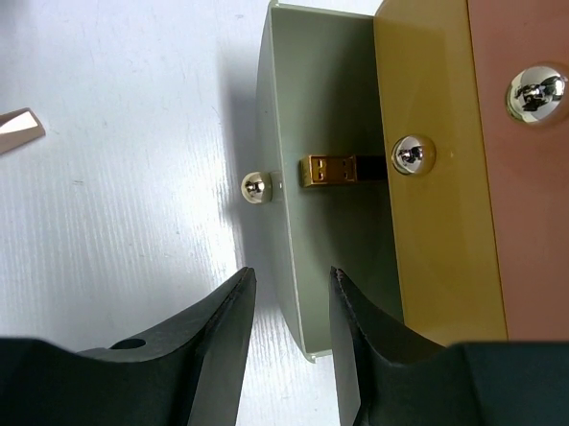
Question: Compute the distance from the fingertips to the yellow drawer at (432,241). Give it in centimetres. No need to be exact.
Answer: 9 cm

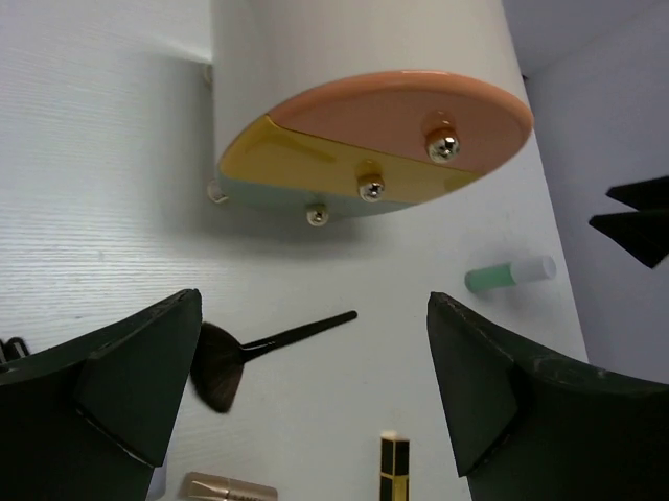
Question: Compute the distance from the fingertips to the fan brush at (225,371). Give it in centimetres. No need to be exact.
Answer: 24 cm

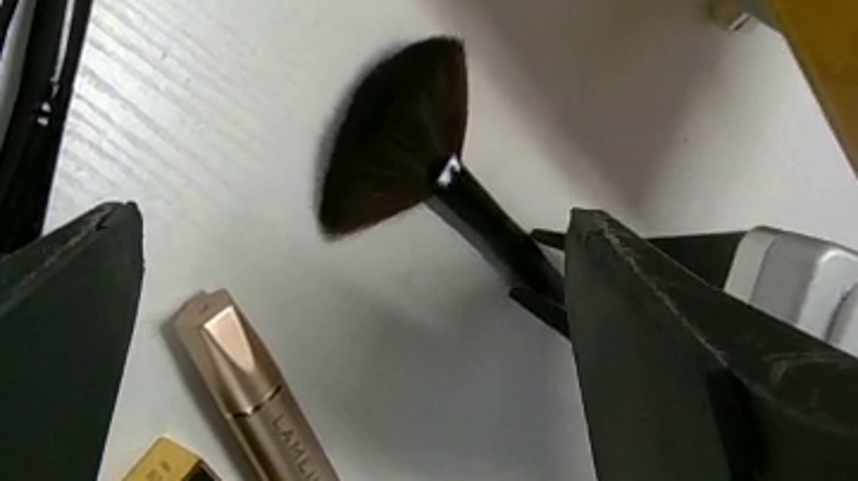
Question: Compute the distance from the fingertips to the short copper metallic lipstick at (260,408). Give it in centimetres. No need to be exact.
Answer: 15 cm

